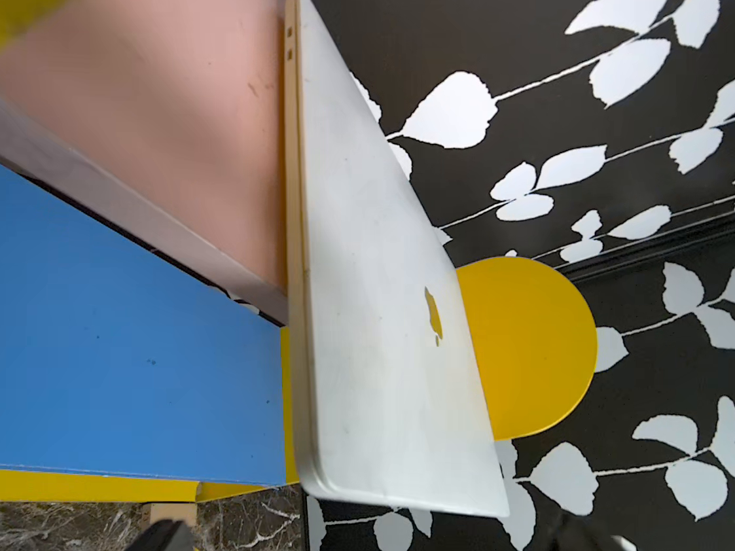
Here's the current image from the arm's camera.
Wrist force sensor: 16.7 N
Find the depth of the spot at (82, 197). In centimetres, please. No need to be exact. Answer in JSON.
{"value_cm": 10}
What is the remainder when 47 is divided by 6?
5
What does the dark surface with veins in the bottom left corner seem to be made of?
It seems to be made of marble or a marble-look material.
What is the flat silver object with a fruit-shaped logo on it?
A laptop
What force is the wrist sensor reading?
16.7 N
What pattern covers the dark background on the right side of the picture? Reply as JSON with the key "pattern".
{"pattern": "white leaves on stems"}
